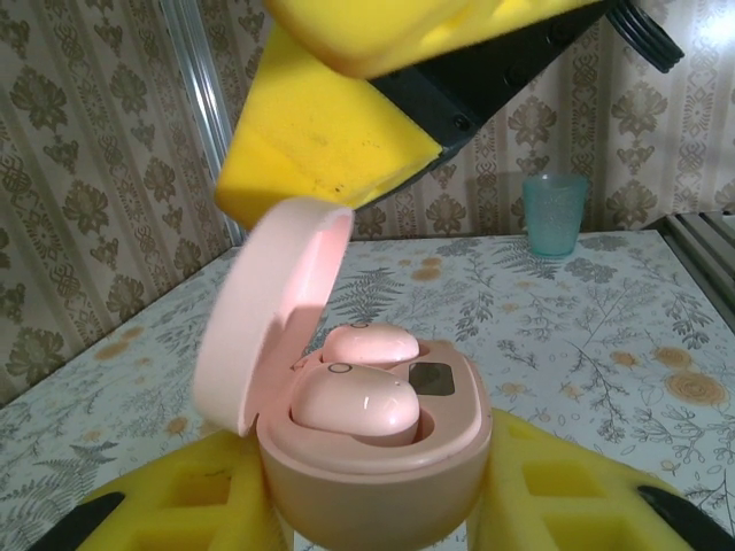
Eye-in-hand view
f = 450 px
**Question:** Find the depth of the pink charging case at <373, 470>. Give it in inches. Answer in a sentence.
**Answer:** The pink charging case at <373, 470> is at a depth of 2.3 inches.

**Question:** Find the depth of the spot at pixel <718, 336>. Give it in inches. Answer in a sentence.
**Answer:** The spot at pixel <718, 336> is at a depth of 15.6 inches.

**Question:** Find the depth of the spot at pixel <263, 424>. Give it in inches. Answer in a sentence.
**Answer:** The spot at pixel <263, 424> is at a depth of 2.8 inches.

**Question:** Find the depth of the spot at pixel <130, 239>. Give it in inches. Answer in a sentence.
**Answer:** The spot at pixel <130, 239> is at a depth of 25.6 inches.

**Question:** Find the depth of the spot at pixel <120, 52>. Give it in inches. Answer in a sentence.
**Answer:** The spot at pixel <120, 52> is at a depth of 25.1 inches.

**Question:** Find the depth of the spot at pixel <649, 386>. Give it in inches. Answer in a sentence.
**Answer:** The spot at pixel <649, 386> is at a depth of 14.0 inches.

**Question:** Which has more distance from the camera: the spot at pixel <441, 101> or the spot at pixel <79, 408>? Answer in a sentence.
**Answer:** Ranking the spot at pixel <79, 408> and the spot at pixel <441, 101> by depth, the farther comes out as the spot at pixel <79, 408>.

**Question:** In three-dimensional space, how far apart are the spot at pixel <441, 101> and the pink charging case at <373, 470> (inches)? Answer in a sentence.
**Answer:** Going straight from the spot at pixel <441, 101> to the pink charging case at <373, 470> covers 4.3 inches.

